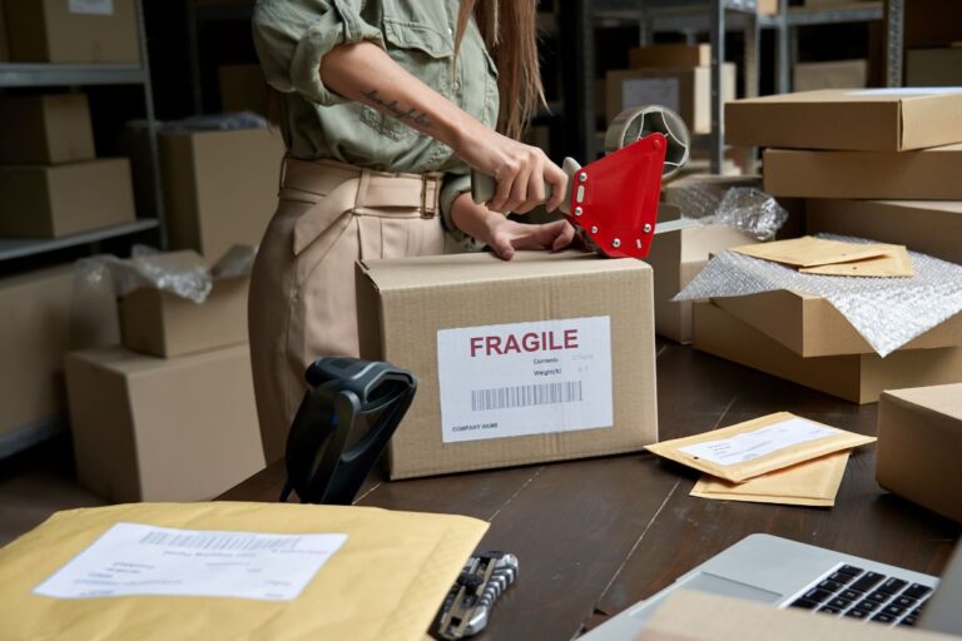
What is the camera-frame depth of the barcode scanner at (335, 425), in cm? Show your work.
Opposite edges: (365, 360), (325, 504)
Actual span parallel to the image plane ~ 11.1 cm
Apparent span = sqrt((365 - 325)**2 + (504 - 360)**2) = 149 px
Focal length ~ 1090 px
Depth = focal length * actual span / apparent span = 1090 * 11.1 / 149 = 81.2 cm
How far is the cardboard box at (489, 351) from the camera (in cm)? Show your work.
Opposite edges: (360, 357), (657, 357)
Actual span parallel to the image plane ~ 27.6 cm
Apparent span = 657 - 360 = 297 px
Depth = focal length * actual span / apparent span = 1090 * 27.6 / 297 = 101.3 cm
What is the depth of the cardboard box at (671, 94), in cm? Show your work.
Opposite edges: (605, 106), (735, 97)
Actual span parallel to the image plane ~ 35.0 cm
Apparent span = sqrt((735 - 605)**2 + (106 - 97)**2) = 130 px
Depth = focal length * actual span / apparent span = 1090 * 35.0 / 130 = 293.5 cm
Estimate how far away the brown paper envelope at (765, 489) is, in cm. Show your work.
Opposite edges: (689, 493), (847, 465)
Actual span parallel to the image plane ~ 14.0 cm
Apparent span = sqrt((847 - 689)**2 + (493 - 465)**2) = 160 px
Depth = focal length * actual span / apparent span = 1090 * 14.0 / 160 = 95.4 cm
